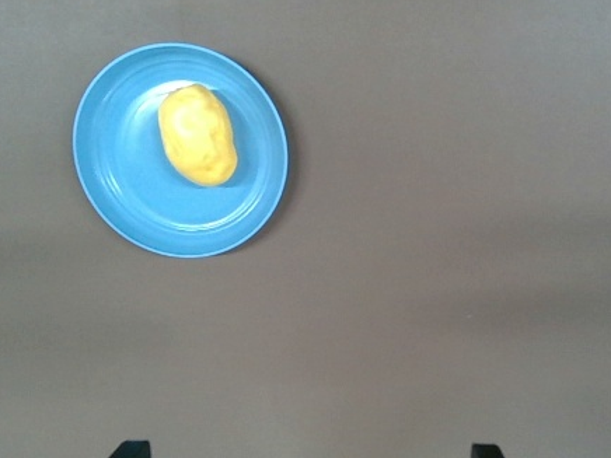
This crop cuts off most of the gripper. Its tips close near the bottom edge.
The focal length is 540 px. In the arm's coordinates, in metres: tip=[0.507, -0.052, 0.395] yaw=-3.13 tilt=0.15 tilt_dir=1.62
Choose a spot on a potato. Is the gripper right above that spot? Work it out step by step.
Potato: pixel (195, 122)
Going straight down, the gripper lands at: (335, 213)
Error right in the picture ~ -0.120 m
Error up in the picture ~ 0.091 m
Picture right, in the arm's axes = (cos(yaw), sin(yaw)) = (cos(-3.13), sin(-3.13)) = (-1.000, -0.012)
Picture up, in the arm's axes = (-sin(yaw), cos(yaw)) = (0.012, -1.000)
Move = error right * picture right + error up * picture up = -0.120 * (-1.000, -0.012) + 0.091 * (0.012, -1.000) = (0.121, -0.090) m
Target = tip + move = (0.507, -0.052) + (0.121, -0.090) = (0.628, -0.142) m
Distance to move = sqrt(0.121**2 + (-0.090)**2) = 0.151 m
Lined up (within 0.02 m)? 0.151 >= 0.02, so no
